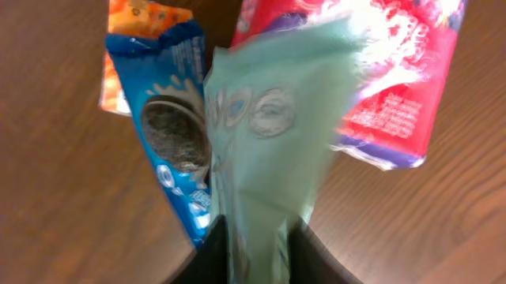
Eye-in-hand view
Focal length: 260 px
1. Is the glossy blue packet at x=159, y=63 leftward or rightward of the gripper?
left
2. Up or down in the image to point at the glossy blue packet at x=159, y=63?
up
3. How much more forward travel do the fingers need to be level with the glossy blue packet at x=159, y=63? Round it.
about 4 in
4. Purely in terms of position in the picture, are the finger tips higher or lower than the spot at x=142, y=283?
higher
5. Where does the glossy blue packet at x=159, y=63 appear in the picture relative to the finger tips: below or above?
above
